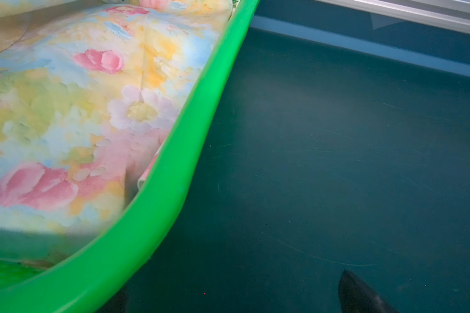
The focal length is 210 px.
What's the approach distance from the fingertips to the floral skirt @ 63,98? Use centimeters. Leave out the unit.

6.8

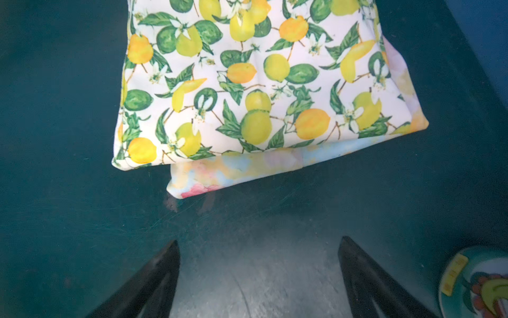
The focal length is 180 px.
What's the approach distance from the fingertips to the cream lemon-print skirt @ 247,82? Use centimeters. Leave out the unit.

8.3

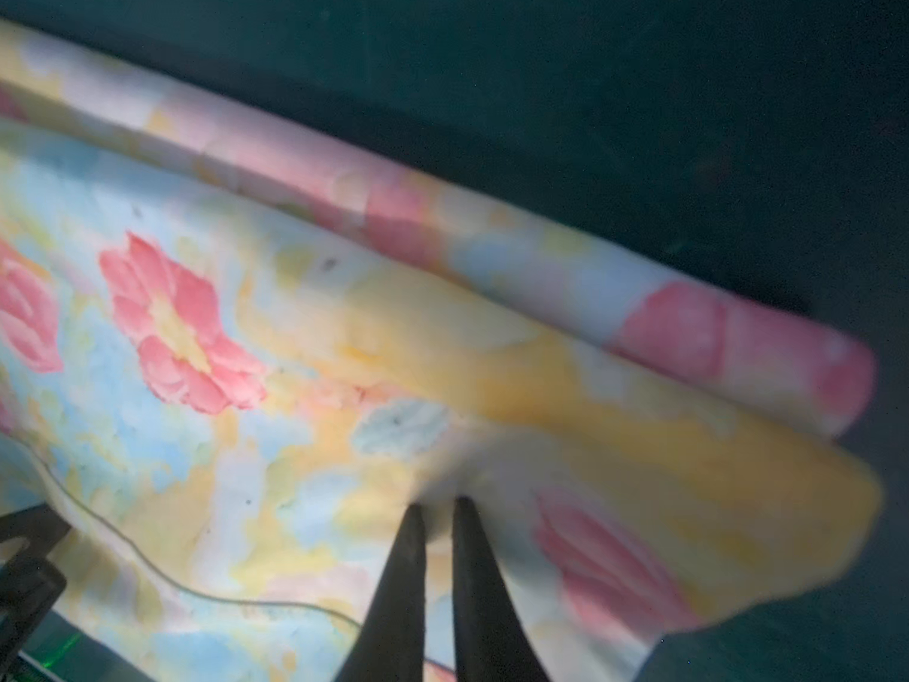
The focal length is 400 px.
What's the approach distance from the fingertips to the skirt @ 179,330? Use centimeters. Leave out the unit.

2.4

